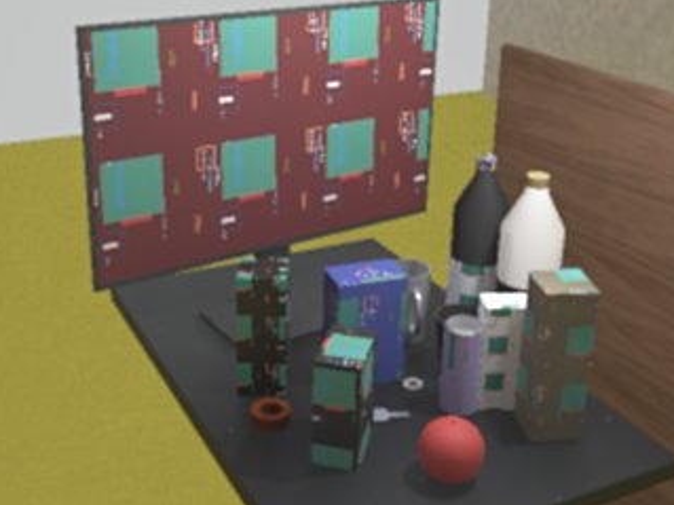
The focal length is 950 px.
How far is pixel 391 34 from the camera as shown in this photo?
1.51 meters

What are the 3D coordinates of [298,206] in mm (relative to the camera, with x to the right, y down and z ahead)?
(-61, -75, 1524)

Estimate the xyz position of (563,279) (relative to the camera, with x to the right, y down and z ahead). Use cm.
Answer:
(29.1, 3.5, 123.0)

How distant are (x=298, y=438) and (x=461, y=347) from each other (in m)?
0.25

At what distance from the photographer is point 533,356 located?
4.102 feet

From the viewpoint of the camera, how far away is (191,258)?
1.44 meters

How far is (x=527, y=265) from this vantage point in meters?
1.33

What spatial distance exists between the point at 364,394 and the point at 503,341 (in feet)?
0.75

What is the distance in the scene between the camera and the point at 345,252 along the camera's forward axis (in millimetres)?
1832

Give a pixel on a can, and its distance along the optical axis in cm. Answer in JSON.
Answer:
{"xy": [461, 364], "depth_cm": 129.1}

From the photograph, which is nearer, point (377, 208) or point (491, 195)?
point (491, 195)

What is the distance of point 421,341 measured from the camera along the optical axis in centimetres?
152.2

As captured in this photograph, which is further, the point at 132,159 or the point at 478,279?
the point at 478,279

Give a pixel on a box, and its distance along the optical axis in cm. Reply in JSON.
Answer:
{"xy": [370, 307], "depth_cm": 134.6}

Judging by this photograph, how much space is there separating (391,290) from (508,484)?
308mm

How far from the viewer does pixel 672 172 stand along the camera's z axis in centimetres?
155.5

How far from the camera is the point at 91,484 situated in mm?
2651

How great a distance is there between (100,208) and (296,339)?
38.3 cm

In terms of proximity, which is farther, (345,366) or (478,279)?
(478,279)
